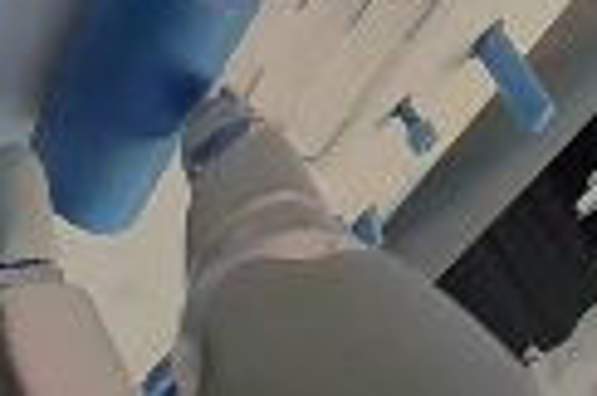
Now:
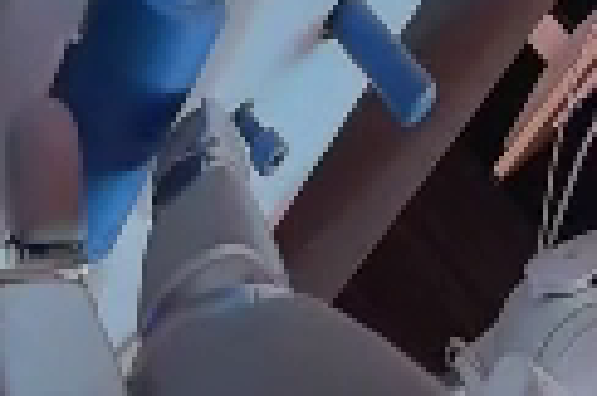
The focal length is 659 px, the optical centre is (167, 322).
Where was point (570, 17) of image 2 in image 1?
out of view
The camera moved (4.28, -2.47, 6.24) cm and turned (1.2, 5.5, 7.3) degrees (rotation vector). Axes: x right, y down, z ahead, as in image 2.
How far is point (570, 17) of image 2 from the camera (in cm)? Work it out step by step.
Same point in image 1: out of view, so can't triangulate
Depth: about 136.6 cm
